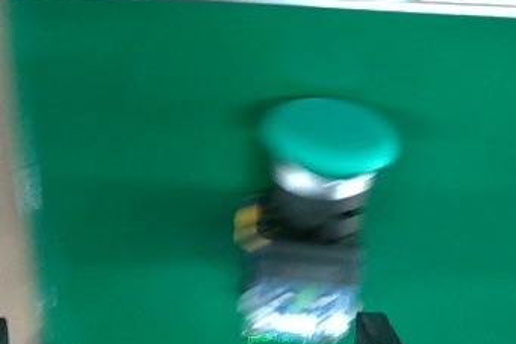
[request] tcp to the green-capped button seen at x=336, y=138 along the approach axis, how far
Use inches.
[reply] approximately 1 in
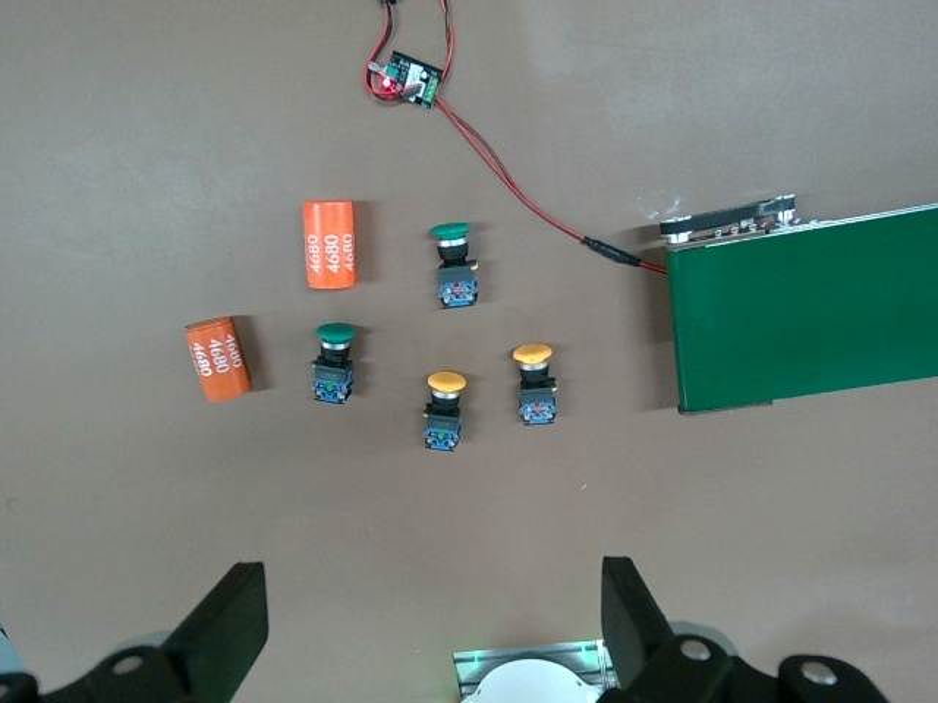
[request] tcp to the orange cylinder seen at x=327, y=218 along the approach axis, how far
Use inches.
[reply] approximately 15 in
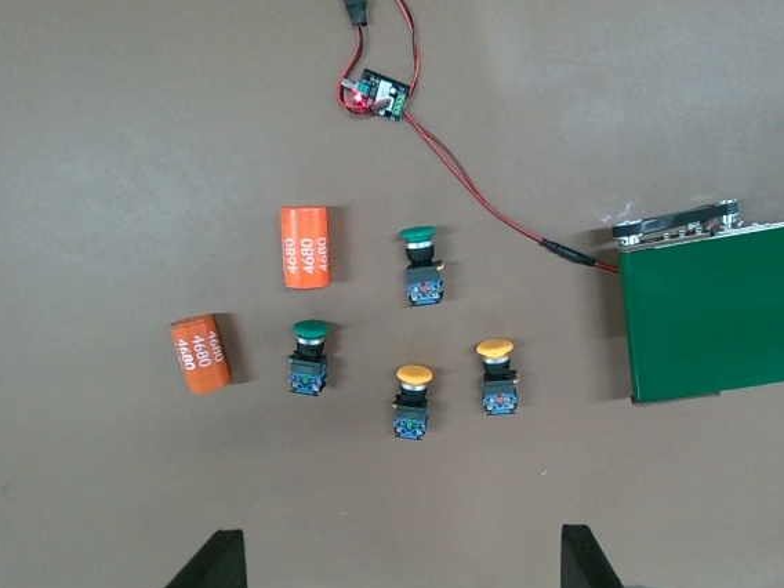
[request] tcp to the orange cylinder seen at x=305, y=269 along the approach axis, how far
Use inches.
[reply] approximately 15 in
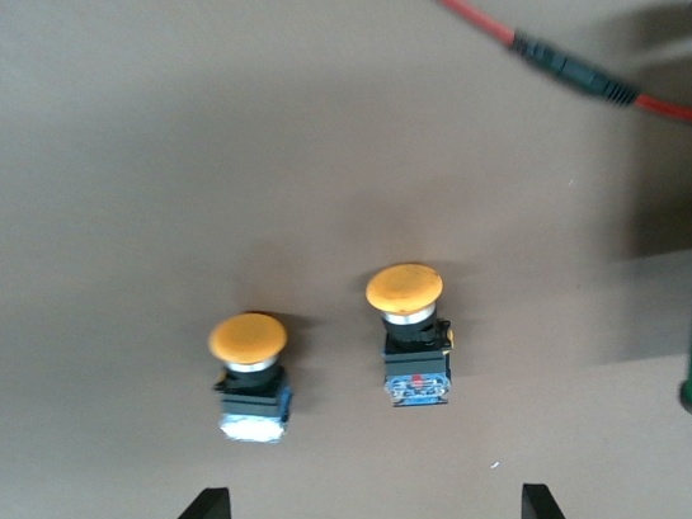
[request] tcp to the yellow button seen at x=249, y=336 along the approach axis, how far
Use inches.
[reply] approximately 4 in
